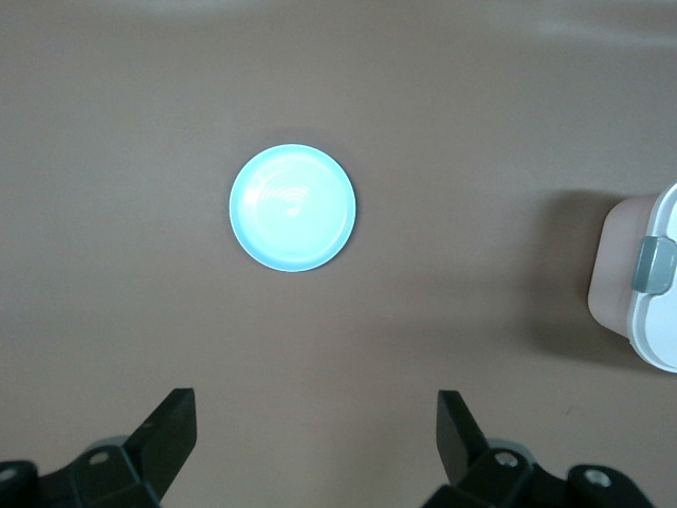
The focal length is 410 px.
The camera is separated from the spot at pixel (1, 273) by 63 cm.
The camera sees the spot at pixel (354, 453) at a depth of 65 cm.
The camera is separated from the spot at pixel (111, 300) by 63 cm.
Going straight from the spot at pixel (1, 273) to the spot at pixel (154, 146) covers 31 cm.
From where the picture was taken, the spot at pixel (400, 152) is about 61 cm away.
The distance between the camera and the spot at pixel (287, 215) comes out to 61 cm.
The depth at the spot at pixel (437, 253) is 62 cm.
